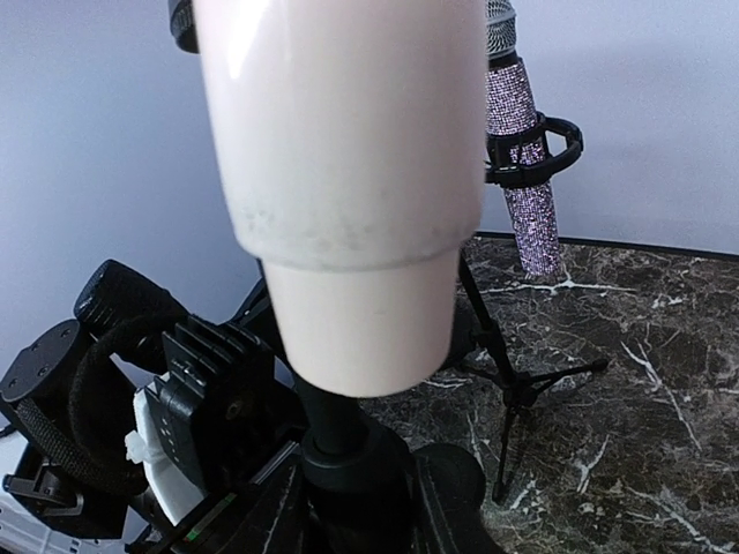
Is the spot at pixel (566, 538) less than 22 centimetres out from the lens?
No.
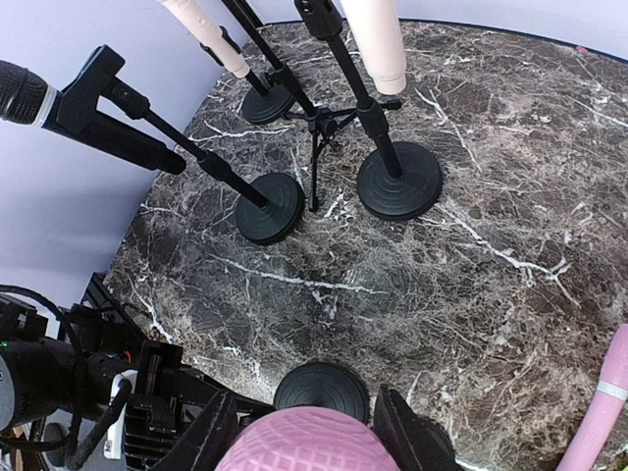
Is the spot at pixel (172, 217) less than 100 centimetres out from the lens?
Yes.
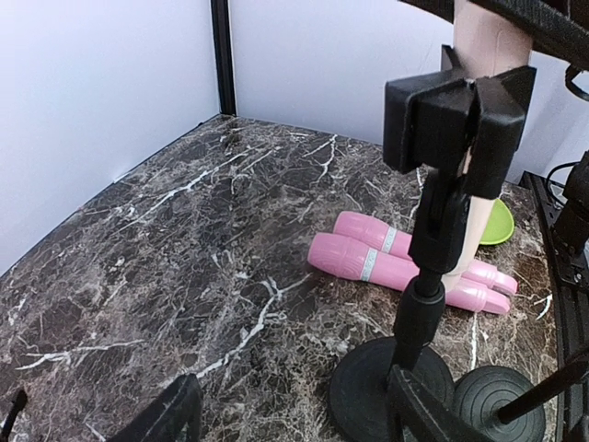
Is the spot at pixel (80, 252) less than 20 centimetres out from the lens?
No.
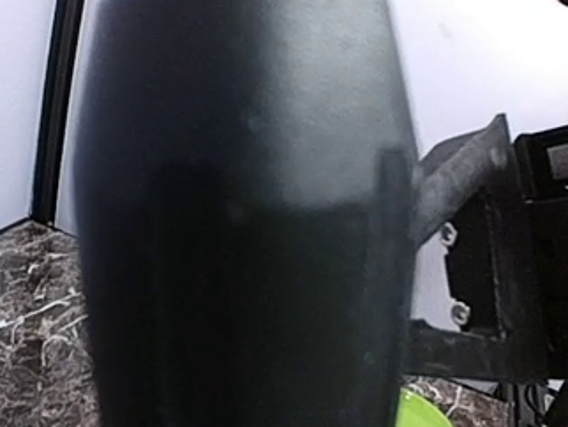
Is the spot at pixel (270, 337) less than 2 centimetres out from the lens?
No.
